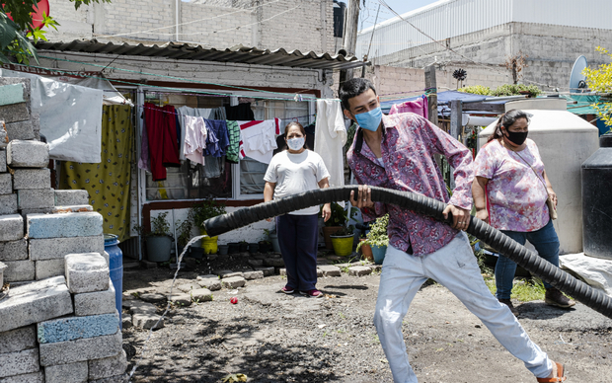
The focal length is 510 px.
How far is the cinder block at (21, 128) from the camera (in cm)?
392.4
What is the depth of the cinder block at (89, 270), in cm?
322.5
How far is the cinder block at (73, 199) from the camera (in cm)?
470.9
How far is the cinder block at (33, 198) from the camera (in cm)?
378.1
